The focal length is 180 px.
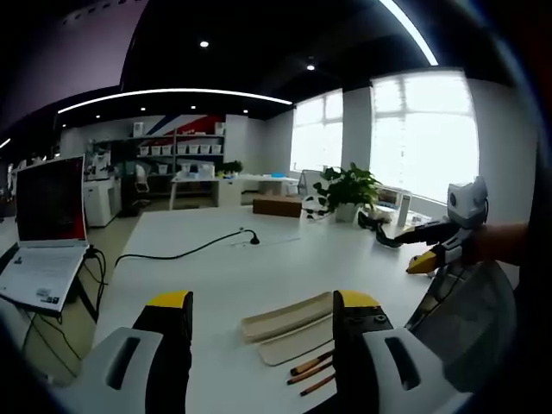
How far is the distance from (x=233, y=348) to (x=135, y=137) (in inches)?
261.31

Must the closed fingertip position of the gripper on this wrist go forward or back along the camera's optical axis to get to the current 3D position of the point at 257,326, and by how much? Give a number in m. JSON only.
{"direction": "forward", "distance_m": 0.197}

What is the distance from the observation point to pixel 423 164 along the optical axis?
1.934 m

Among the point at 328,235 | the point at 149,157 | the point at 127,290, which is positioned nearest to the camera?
the point at 127,290

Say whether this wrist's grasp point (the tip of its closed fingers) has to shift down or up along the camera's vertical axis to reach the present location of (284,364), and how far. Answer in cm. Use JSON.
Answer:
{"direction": "down", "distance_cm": 22.3}

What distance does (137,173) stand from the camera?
11.854 ft

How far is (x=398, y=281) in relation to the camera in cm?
46.4

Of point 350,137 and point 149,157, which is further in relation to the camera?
point 149,157

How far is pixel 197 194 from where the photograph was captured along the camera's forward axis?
16.893 feet

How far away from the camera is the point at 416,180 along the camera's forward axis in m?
2.075

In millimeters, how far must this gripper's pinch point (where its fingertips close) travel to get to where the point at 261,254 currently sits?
533

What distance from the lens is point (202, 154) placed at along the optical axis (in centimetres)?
534.3

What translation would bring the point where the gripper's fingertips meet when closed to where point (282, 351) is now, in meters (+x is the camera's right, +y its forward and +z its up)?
(0.024, 0.140, -0.214)

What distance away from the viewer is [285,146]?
538.3 centimetres

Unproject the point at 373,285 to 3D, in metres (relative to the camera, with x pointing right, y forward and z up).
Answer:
(0.312, 0.459, -0.233)

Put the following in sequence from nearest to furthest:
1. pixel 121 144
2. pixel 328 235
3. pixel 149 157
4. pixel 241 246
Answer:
pixel 241 246
pixel 328 235
pixel 121 144
pixel 149 157

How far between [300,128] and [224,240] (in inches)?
187.12

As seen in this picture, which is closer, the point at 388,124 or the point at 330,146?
the point at 388,124

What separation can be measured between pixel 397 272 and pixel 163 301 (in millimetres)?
698

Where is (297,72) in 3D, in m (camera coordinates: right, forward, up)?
(0.606, 3.206, 3.052)

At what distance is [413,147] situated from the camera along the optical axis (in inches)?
80.07

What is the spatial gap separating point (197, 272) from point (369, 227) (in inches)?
38.35

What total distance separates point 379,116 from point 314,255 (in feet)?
10.198

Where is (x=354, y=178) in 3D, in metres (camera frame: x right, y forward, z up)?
(0.535, 1.065, 0.195)

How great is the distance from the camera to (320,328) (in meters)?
0.323

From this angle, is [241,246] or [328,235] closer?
[241,246]

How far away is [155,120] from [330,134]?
5498 millimetres
